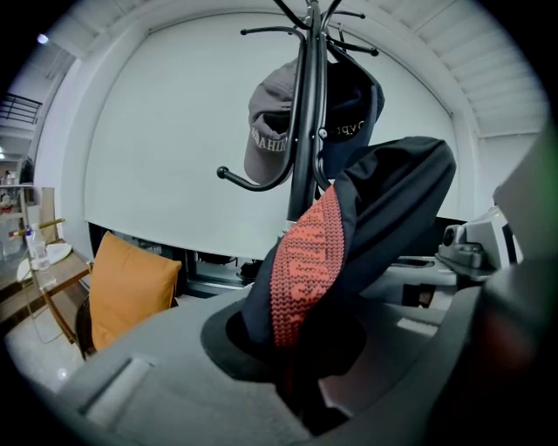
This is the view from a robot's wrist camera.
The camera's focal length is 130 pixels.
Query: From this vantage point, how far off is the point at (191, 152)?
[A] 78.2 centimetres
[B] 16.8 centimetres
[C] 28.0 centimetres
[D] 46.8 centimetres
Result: D
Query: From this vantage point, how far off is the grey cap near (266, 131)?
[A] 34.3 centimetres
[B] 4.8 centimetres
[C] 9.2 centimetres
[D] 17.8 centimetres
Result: D
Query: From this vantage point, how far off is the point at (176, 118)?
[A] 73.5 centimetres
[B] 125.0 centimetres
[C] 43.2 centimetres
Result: C
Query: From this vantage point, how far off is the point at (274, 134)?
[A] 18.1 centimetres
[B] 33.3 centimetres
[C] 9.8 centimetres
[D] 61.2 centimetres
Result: A
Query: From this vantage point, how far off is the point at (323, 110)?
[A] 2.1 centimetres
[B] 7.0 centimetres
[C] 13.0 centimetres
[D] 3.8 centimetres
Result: C
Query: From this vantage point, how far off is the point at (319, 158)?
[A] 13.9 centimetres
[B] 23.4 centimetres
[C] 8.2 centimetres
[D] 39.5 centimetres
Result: A
